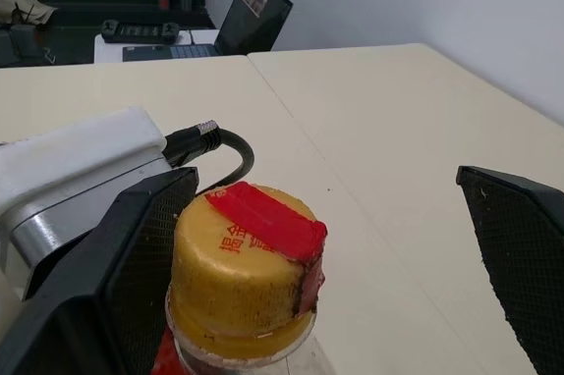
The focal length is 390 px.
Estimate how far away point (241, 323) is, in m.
0.072
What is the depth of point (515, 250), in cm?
7.7
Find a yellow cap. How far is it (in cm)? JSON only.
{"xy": [233, 289], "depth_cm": 7.0}
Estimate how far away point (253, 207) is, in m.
0.077
